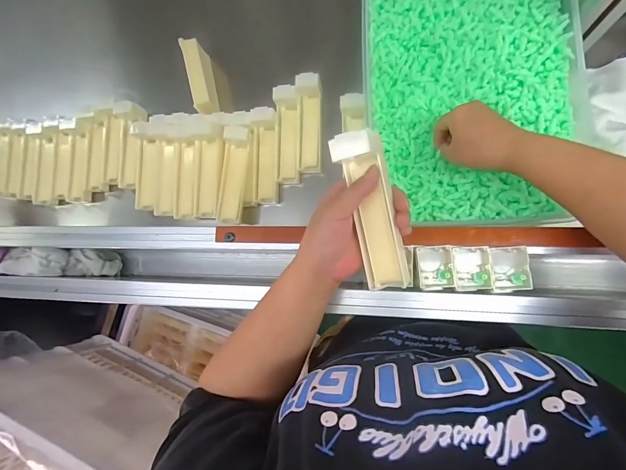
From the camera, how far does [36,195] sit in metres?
0.620

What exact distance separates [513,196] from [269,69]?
259.3 centimetres

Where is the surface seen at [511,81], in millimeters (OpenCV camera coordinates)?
(243, -188, 418)

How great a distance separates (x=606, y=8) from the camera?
0.363 m

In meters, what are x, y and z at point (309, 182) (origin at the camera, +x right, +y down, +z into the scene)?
(-0.006, -0.088, 0.573)

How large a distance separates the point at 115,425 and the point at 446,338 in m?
0.474

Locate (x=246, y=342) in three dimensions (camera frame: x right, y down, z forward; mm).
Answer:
(-65, 105, 333)

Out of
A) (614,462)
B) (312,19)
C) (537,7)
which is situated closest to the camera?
(614,462)

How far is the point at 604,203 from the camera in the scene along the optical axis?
0.275 metres

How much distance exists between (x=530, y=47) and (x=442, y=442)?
44.6 cm

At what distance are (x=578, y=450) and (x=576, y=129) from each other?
361 mm

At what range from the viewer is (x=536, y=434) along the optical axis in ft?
0.657

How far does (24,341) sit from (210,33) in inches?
93.03

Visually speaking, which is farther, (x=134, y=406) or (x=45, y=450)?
(x=134, y=406)

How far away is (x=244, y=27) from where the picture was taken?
2450mm

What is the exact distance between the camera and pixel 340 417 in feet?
0.766

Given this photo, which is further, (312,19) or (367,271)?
(312,19)

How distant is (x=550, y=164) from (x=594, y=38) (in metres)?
0.236

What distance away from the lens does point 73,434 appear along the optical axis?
442mm

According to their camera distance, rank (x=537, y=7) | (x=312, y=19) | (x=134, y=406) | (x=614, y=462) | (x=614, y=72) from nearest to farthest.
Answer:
1. (x=614, y=462)
2. (x=537, y=7)
3. (x=614, y=72)
4. (x=134, y=406)
5. (x=312, y=19)

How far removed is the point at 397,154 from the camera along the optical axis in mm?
483

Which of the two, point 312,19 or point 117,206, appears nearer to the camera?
point 117,206

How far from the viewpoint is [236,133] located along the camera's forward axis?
50.3 centimetres
